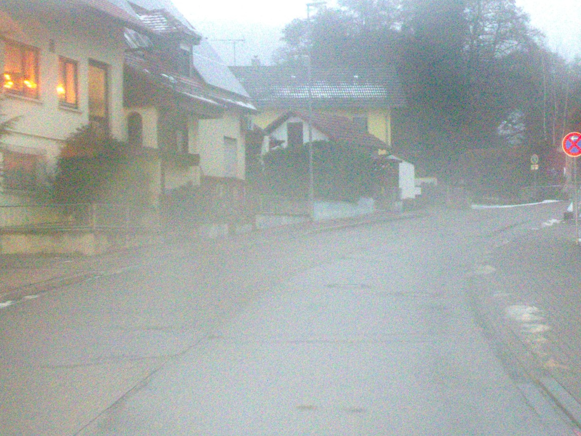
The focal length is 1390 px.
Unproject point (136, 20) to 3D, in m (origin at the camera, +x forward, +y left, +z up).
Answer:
(38.88, 4.30, 5.47)

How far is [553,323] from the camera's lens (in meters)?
15.0

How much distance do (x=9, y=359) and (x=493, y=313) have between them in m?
7.58

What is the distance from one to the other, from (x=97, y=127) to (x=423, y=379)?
26.5m

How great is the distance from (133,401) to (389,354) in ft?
12.5

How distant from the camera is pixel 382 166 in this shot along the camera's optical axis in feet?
198

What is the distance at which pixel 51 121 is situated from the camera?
34297 millimetres

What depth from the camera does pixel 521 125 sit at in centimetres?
3402

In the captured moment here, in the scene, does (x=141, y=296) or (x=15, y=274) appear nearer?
(x=141, y=296)

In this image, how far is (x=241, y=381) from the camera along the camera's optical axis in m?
11.9

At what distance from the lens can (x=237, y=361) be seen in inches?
509

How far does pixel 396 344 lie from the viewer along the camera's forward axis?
1463 cm

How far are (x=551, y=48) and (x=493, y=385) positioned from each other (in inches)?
913

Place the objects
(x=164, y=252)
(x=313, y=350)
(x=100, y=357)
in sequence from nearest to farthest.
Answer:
(x=100, y=357) → (x=313, y=350) → (x=164, y=252)

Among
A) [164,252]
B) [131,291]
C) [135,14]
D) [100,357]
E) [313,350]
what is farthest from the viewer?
[135,14]

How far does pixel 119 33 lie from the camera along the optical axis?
38.5 m

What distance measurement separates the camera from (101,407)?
1020 centimetres

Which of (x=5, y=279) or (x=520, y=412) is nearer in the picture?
(x=520, y=412)

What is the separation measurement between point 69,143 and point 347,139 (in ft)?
104

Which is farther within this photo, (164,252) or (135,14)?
(135,14)

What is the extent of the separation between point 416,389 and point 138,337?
172 inches

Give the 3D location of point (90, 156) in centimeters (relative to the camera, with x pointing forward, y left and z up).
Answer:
(3300, 474, 144)

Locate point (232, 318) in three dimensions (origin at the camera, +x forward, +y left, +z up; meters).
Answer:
(17.32, 0.72, -1.24)
